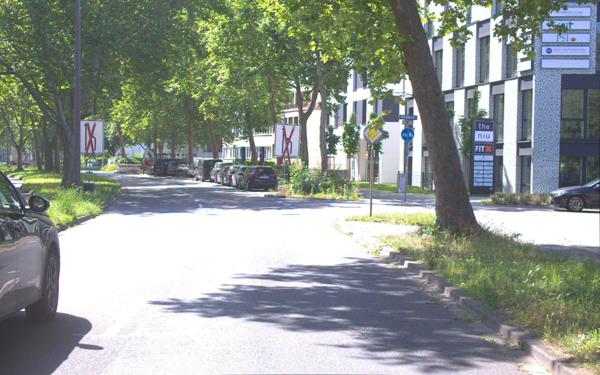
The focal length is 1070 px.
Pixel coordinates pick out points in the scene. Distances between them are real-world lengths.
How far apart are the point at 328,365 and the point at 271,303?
4019 millimetres

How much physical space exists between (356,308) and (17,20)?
47522 millimetres

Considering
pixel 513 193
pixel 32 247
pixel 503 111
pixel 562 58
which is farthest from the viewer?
pixel 503 111

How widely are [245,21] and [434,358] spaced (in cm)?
5298

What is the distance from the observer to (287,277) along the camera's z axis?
1531 cm

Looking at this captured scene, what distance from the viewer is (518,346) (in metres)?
9.33

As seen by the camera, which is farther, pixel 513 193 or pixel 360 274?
pixel 513 193

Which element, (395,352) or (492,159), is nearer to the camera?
(395,352)

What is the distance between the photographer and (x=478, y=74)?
6573 cm

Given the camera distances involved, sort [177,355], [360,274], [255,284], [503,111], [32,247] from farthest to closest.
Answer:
[503,111]
[360,274]
[255,284]
[32,247]
[177,355]

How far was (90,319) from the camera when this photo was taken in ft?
35.8

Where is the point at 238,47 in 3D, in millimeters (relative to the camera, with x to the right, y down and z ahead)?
(-3258, -7421, 58992)

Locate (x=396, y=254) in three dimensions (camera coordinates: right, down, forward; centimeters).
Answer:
(175, 125, 1908)

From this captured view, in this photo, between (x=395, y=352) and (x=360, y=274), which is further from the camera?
(x=360, y=274)

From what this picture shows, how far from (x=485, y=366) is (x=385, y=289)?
499 centimetres

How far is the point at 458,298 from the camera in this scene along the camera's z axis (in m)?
12.7

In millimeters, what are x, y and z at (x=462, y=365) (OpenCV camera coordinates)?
(1298, 1431, 8472)

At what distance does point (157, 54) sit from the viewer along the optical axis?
60.1 metres

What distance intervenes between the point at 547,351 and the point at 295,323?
2922mm

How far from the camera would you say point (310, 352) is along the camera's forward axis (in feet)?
29.4

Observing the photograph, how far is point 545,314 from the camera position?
10.2m

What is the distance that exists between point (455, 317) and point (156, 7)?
43505 mm

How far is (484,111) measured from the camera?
184 feet
